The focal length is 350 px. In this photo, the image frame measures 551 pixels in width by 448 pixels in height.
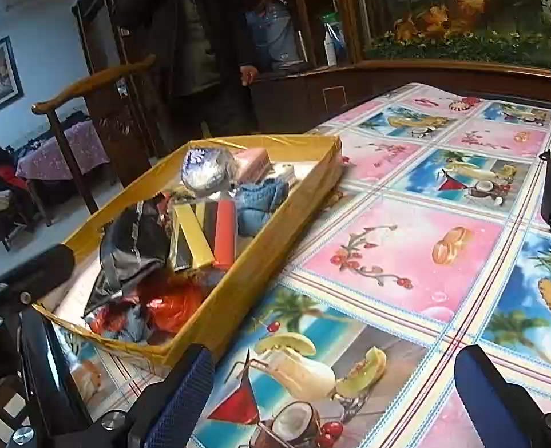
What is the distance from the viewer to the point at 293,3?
1.60 m

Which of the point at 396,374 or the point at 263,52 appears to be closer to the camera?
the point at 396,374

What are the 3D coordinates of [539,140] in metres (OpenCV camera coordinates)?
(0.362, -0.128, 0.381)

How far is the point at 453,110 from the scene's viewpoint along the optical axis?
1.805ft

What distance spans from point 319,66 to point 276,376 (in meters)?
1.69

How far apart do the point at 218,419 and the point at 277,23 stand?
1818 millimetres

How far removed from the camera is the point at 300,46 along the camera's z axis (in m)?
1.66

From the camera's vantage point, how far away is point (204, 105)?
1.37 meters

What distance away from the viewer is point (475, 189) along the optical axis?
312mm

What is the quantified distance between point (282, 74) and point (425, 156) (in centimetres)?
139.0

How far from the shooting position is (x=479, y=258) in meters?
0.23

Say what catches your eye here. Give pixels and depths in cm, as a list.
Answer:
- table (454,223): 27.5 cm
- wooden chair (110,79): 98.0 cm
- dark wood wall panel (454,77): 116.8 cm

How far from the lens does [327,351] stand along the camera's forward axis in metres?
0.20

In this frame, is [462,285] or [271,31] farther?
[271,31]

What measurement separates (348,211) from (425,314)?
0.15 m

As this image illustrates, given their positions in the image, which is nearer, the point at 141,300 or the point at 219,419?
the point at 219,419

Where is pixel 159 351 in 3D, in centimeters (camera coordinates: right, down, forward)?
(-6.6, 6.8, 17.8)

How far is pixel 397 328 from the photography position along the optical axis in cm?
20.0
